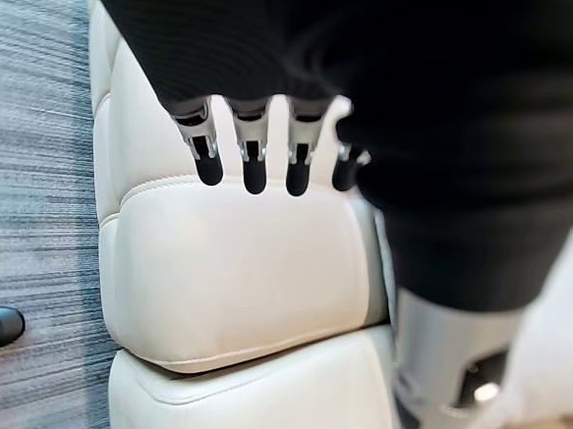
Measure the spot at pixel (341, 361) to the spot at pixel (230, 99), straight line. Use cm. Use a full sentence.
A string stretched from the spot at pixel (341, 361) to the spot at pixel (230, 99) would measure 33.7 centimetres.

The spot at pixel (141, 50) or the spot at pixel (503, 134): which one is farther away from the camera? Use a full sentence.
Between the spot at pixel (141, 50) and the spot at pixel (503, 134), the object deeper in the scene is the spot at pixel (141, 50).

Depth of the spot at pixel (230, 99) from the viewer, in cm? Use a full sentence.
The estimated depth of the spot at pixel (230, 99) from the camera is 9.4 centimetres.

